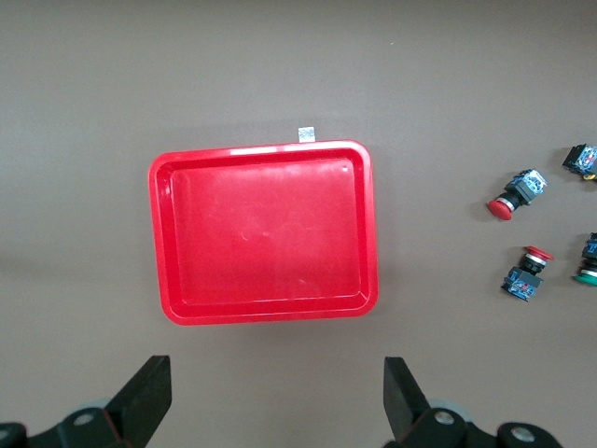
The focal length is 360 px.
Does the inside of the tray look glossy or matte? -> Glossy, with some light reflections
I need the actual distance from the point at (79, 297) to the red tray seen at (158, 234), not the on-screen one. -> Around 18.6 centimeters.
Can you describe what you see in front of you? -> An empty red rectangular tray sits on a plain surface, with a small silvery piece at its top edge. Four small objects with blue and black bodies and coloured caps lie to the right, some cut off by the edge of the view. Two dark gripper parts are visible along the bottom.
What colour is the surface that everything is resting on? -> Grey
